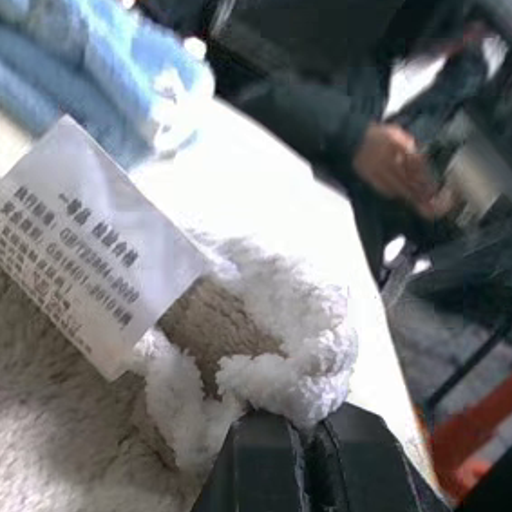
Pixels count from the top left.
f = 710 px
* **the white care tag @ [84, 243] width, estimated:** 3.0cm
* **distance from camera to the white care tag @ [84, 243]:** 10.2cm
